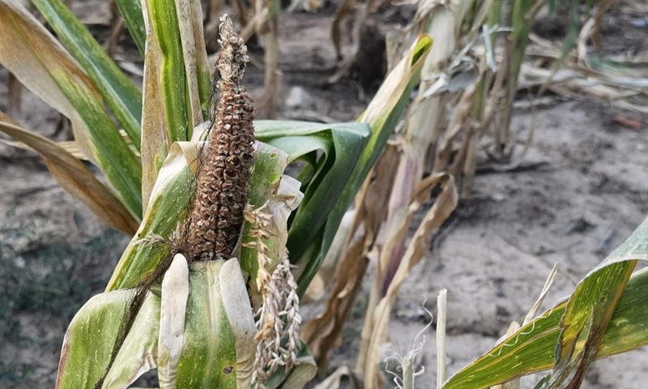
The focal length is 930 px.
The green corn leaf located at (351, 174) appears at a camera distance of 64.7 cm.
